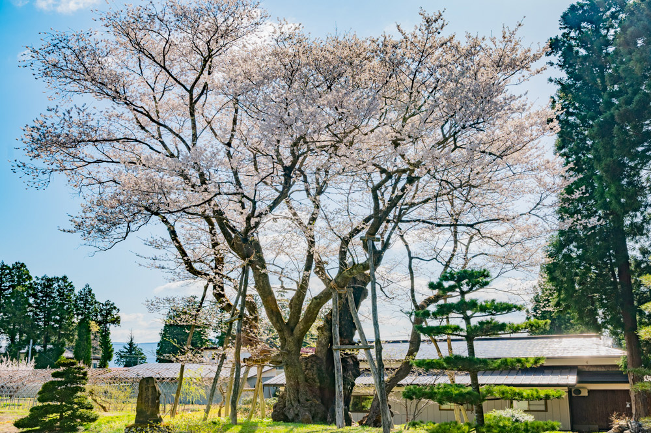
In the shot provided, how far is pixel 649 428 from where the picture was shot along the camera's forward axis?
9617 mm

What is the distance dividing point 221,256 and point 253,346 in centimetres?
248

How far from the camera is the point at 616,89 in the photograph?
41.2 ft

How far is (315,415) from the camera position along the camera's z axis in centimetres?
1042

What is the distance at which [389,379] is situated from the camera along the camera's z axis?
34.8 feet

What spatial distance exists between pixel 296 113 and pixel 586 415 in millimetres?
12729

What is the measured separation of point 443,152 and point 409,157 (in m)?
0.66

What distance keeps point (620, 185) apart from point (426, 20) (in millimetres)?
7425

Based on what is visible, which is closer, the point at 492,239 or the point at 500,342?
the point at 492,239

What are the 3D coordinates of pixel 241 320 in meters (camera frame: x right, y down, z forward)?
(-1.70, 2.11, 9.14)

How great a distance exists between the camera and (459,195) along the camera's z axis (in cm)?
973

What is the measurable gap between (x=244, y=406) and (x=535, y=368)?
444 inches

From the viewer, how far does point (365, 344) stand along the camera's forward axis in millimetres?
8188

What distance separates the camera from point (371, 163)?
28.1 feet

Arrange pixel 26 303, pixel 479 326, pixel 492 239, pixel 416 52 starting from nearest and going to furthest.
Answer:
pixel 479 326, pixel 416 52, pixel 492 239, pixel 26 303

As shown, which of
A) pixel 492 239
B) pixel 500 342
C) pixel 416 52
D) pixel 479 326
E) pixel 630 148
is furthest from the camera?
pixel 500 342

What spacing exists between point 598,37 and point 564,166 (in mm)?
4570

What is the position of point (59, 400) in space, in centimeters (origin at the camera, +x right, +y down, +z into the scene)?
(-572, 395, 967)

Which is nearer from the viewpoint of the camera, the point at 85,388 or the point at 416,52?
the point at 416,52

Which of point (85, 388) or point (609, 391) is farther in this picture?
point (609, 391)

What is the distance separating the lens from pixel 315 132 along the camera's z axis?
8.39 meters

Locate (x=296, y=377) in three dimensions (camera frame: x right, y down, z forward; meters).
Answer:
(-0.69, 3.87, 10.76)

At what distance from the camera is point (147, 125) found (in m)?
10.6
